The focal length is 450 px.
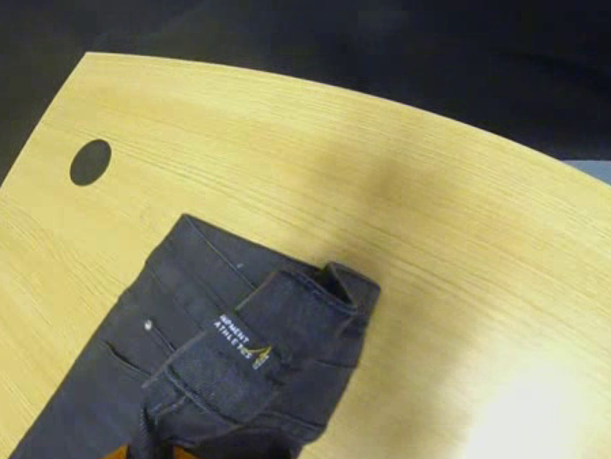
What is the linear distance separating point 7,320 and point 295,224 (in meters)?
0.308

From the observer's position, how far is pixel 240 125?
0.338m

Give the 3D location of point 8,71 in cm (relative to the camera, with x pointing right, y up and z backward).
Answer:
(-30.1, 21.2, -36.8)

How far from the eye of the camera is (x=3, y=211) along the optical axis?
1.334 ft

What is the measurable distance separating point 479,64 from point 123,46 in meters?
0.574

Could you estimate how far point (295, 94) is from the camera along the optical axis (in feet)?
1.093

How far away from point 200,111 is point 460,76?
0.512m

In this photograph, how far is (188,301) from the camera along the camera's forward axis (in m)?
0.293

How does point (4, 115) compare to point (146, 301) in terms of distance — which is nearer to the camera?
point (146, 301)

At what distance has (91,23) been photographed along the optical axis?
0.438 metres

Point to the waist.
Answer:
(256,357)

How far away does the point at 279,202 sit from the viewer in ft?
0.996

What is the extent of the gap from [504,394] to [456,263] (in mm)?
90

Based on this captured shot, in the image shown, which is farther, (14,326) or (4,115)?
(4,115)

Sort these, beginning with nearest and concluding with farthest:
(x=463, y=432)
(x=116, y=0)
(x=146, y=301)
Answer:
(x=463, y=432) → (x=146, y=301) → (x=116, y=0)

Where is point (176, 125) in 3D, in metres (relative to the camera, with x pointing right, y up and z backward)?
(-0.107, 0.104, -0.361)

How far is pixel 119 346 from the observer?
295mm

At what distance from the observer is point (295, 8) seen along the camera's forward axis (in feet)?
1.912
